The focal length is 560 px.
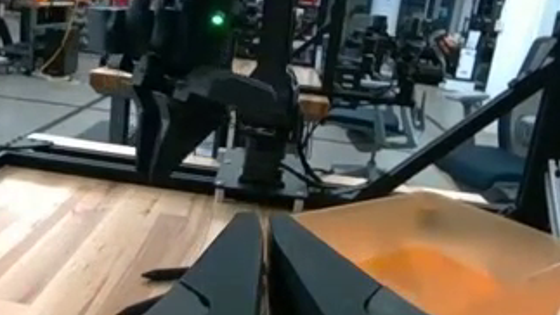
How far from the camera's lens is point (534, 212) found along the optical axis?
780mm

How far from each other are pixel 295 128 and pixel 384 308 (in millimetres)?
659

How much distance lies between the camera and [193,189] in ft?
2.47

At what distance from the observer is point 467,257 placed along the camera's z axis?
2.116 ft

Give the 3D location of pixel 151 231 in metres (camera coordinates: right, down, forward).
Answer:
(-0.142, 0.081, 0.609)

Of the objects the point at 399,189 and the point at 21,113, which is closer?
the point at 399,189

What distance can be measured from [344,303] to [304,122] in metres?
0.71

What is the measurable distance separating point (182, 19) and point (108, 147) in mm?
487

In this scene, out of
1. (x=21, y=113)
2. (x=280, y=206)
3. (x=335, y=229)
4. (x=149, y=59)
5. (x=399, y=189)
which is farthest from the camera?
(x=21, y=113)

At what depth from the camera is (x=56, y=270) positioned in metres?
0.49

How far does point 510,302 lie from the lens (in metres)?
0.48

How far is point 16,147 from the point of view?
764 millimetres

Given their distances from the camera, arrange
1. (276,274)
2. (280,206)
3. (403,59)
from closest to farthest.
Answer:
(276,274)
(280,206)
(403,59)

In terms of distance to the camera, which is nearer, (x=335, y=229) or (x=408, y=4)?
(x=335, y=229)

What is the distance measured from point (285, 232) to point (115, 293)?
418 mm

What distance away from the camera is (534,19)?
4.18 meters

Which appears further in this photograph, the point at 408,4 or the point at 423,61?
the point at 408,4

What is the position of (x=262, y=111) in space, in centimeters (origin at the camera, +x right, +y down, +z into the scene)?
(-1.5, -3.7, 44.6)

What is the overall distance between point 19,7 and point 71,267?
4880mm

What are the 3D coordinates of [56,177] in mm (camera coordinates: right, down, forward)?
(-301, 27, 727)

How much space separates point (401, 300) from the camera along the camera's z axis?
72mm

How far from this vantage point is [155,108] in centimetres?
41.2

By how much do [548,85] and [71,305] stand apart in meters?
0.62
